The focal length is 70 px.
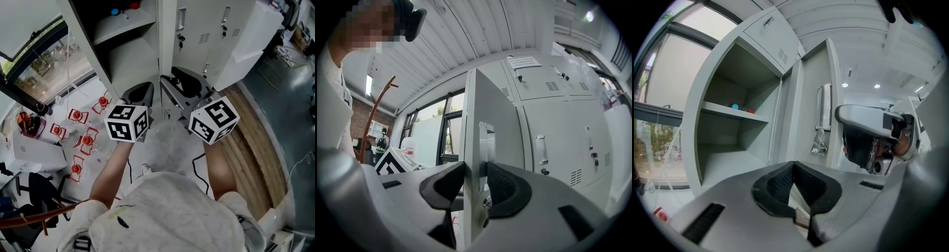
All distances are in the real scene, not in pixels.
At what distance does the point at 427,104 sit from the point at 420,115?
1.472 ft

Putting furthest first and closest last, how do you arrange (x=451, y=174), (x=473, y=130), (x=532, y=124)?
(x=532, y=124) > (x=473, y=130) > (x=451, y=174)

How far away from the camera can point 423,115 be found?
7.021 ft

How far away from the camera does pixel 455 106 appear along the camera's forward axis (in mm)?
1666

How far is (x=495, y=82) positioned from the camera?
1.341 ft

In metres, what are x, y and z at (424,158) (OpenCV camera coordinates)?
(-1.184, 0.770, 1.509)

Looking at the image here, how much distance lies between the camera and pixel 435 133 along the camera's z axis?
158.1 centimetres

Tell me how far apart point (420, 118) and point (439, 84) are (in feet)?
4.450

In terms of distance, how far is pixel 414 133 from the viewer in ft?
6.580

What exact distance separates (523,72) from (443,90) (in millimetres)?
1870

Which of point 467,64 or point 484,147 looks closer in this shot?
point 484,147

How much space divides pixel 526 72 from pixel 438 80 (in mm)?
1826

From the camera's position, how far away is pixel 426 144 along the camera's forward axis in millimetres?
1609

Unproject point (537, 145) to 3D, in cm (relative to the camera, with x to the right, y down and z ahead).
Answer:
(23.9, 7.6, 23.0)

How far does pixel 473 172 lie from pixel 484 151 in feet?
0.112

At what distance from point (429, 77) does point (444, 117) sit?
1240mm

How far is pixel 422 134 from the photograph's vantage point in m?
1.815

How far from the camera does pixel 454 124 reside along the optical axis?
153.2 centimetres

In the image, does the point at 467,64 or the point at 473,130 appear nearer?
the point at 473,130

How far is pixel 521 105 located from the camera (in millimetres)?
306

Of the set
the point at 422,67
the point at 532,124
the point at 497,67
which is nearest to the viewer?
the point at 532,124

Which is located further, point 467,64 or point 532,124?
point 467,64

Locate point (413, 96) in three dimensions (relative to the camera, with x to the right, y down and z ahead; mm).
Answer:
(-2073, -991, 2038)
